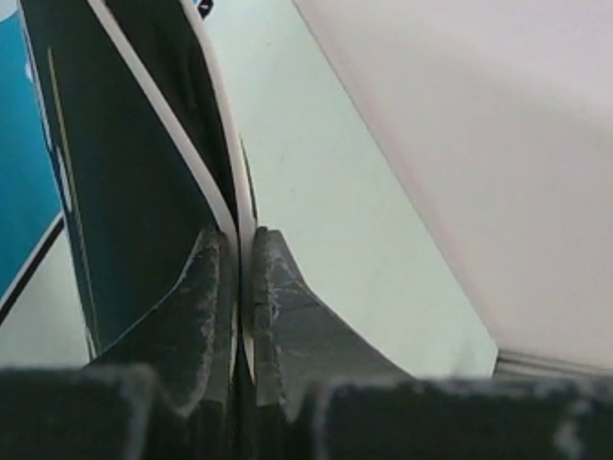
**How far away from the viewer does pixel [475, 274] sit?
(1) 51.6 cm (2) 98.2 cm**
2

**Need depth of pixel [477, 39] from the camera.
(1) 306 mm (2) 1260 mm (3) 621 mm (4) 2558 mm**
3

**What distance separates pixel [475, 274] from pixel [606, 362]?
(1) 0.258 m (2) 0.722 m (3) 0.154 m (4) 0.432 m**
1

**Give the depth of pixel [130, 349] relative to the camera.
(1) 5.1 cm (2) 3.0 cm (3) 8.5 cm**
3

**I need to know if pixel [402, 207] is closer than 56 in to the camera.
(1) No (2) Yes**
2

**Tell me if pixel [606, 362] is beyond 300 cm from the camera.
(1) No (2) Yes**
1

